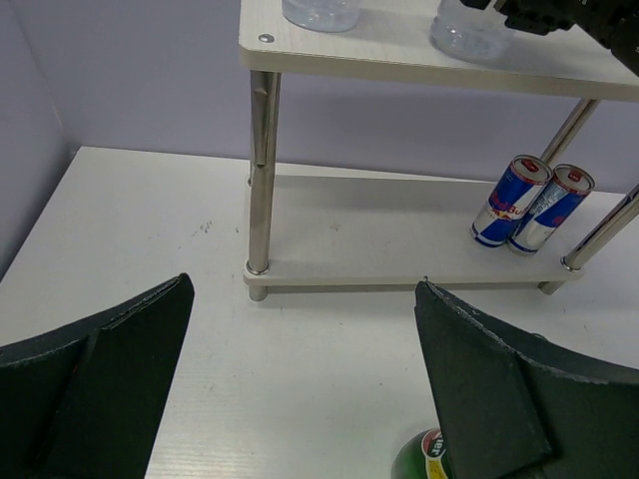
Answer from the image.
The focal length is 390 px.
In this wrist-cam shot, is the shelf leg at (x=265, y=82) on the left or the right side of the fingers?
left
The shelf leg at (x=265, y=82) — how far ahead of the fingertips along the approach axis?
about 0.208 metres
